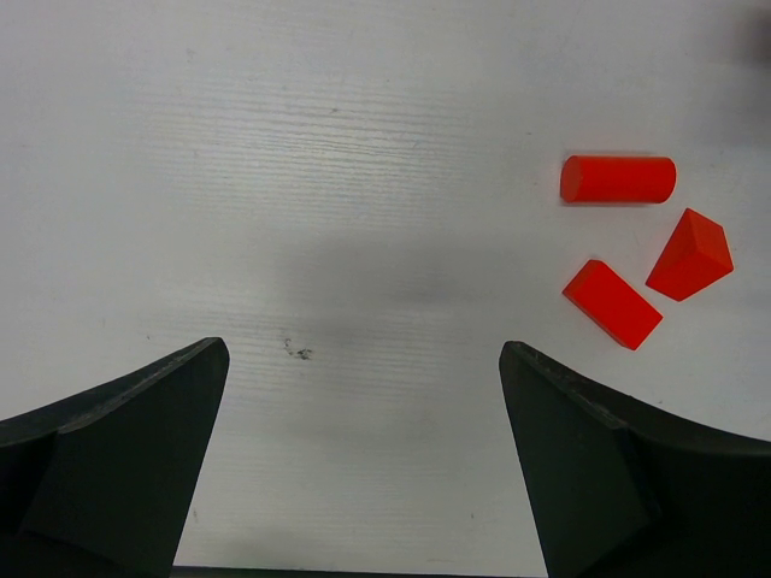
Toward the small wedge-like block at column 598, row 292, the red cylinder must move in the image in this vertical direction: down.
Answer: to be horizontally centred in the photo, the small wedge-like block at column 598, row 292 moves left.
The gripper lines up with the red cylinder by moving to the right.
